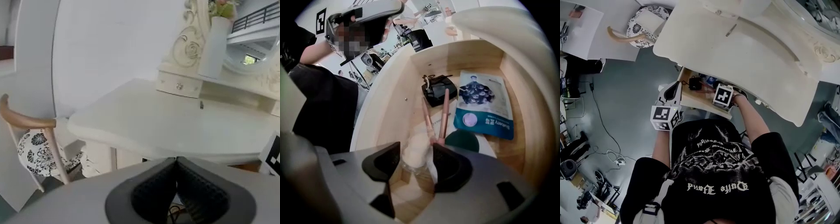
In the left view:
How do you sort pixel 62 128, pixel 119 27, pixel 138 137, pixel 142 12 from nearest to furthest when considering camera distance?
pixel 138 137 → pixel 142 12 → pixel 119 27 → pixel 62 128

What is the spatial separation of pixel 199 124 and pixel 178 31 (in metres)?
0.430

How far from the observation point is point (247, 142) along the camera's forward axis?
8.19 inches

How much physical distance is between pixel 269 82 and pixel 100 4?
38.16 inches

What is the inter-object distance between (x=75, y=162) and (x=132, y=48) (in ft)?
1.905

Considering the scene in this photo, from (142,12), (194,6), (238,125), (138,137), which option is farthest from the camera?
(142,12)

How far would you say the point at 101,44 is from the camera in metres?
0.593

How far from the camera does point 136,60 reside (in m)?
0.578

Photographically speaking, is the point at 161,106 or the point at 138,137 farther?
the point at 161,106

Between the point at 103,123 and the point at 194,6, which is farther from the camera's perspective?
the point at 194,6

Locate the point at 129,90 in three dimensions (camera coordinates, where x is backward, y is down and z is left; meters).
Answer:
(-0.424, -0.070, 0.038)

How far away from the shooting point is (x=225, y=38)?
1.119ft

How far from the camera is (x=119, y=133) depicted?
0.713ft

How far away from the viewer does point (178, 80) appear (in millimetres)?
424

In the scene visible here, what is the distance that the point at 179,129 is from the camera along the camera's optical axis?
9.60 inches

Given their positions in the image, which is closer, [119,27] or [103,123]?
[103,123]

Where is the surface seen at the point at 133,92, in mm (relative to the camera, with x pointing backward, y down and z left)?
(-415, -63, 24)

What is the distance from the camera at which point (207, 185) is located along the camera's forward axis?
62 millimetres

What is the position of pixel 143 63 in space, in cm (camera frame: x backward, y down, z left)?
(-57.5, -22.9, -1.1)

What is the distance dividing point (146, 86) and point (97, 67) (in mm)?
316

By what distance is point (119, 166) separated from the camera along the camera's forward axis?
0.956ft

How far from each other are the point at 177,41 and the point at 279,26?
2.026 ft

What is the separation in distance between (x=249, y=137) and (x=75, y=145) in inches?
25.98
